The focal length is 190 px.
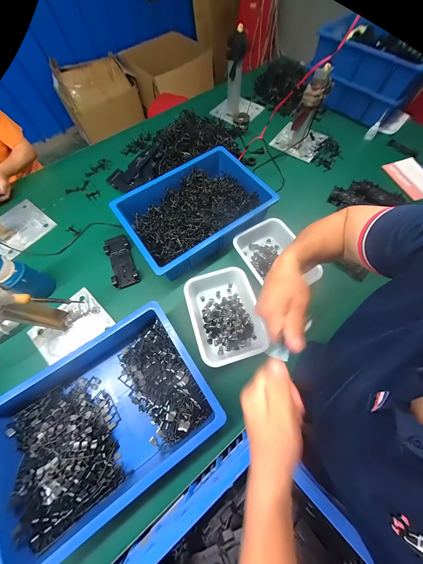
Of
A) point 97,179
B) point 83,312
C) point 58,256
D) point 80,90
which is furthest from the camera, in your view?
point 80,90

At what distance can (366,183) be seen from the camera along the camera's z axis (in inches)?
27.89

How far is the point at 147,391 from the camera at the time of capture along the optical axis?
48.3 cm

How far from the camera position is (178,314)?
2.024 ft

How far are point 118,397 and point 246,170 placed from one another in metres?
0.788

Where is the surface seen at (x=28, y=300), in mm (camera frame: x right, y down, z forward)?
(-400, 40, 420)

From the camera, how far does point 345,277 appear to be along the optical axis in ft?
2.095

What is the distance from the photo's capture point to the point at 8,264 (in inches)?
19.63

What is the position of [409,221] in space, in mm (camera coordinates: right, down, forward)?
(237, -73, 230)

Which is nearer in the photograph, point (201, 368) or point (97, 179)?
point (201, 368)

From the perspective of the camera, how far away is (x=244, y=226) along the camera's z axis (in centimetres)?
62.0

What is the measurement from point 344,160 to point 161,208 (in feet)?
2.732

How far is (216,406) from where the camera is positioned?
1.334ft

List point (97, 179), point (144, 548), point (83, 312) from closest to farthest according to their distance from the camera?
point (144, 548) → point (83, 312) → point (97, 179)

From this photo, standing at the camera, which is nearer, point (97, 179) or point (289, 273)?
point (289, 273)

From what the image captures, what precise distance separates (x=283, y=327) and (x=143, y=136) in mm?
1059

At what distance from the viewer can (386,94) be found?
755 millimetres

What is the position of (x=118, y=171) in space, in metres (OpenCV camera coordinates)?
(-0.382, -0.456, 0.792)

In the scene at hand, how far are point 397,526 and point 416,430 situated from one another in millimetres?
88

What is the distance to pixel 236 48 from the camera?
726 millimetres

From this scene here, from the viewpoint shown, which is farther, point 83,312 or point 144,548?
point 83,312

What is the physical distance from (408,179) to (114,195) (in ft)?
3.792

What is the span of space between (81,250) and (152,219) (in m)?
0.278
